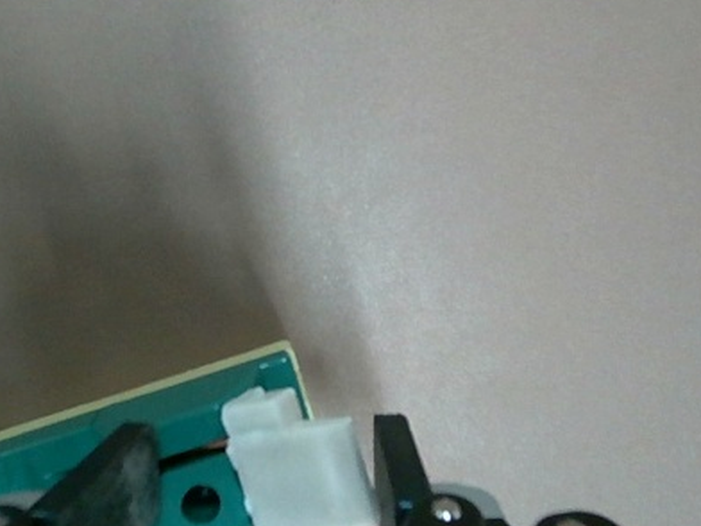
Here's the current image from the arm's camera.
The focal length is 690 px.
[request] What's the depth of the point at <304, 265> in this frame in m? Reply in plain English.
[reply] That's 0.206m.
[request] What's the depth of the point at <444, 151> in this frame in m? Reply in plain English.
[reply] That's 0.211m.
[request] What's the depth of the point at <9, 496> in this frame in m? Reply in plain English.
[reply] That's 0.165m.
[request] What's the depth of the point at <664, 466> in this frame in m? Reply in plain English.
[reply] That's 0.227m.
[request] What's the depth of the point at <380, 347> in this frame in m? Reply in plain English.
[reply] That's 0.211m.
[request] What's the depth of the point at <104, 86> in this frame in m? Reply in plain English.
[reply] That's 0.193m.
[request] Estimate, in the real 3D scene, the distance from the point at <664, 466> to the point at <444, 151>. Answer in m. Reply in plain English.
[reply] About 0.120m apart.
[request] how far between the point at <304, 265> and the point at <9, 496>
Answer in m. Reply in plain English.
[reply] They're about 0.097m apart.
